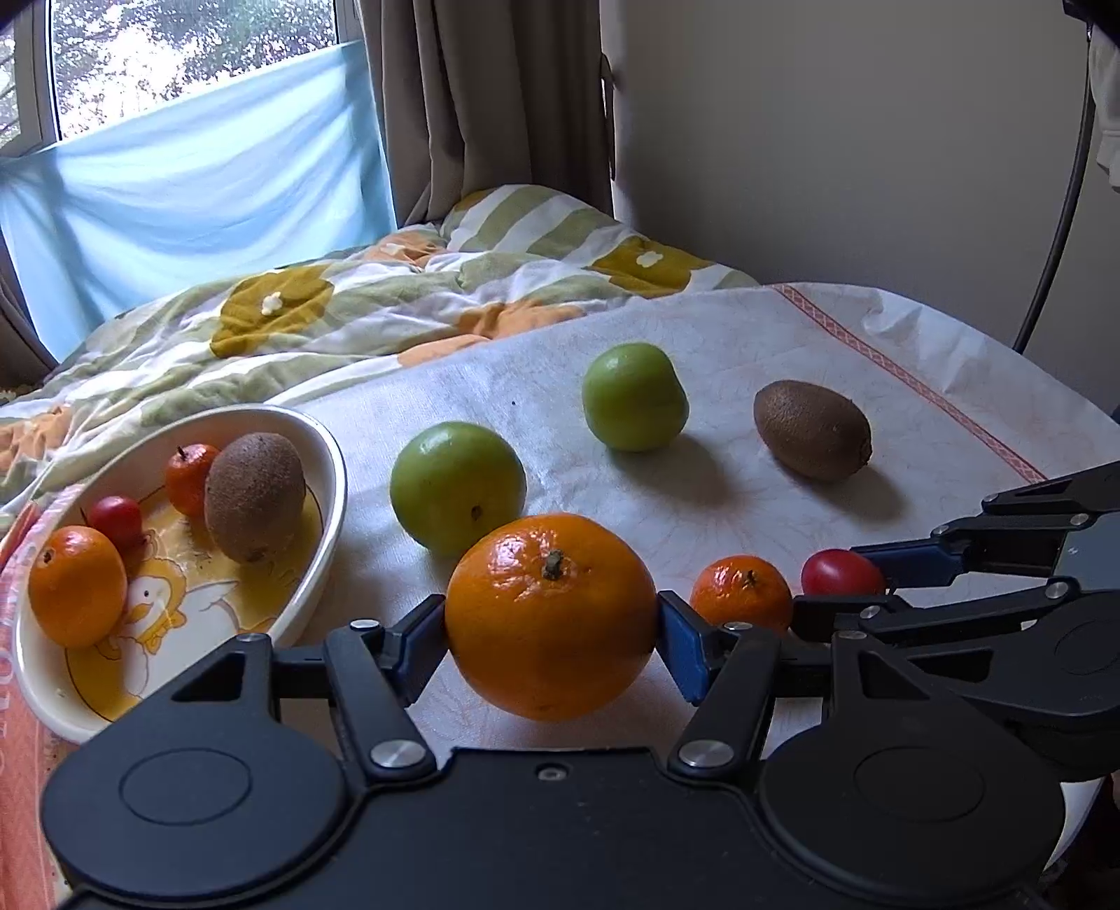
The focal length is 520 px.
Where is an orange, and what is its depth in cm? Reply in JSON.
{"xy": [550, 614], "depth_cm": 12.0}
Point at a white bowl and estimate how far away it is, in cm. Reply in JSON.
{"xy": [134, 475], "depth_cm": 23.2}
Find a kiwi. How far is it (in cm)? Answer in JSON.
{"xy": [254, 481], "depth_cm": 19.3}
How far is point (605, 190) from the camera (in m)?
1.314
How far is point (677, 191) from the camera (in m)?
1.115
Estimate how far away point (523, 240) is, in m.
1.006
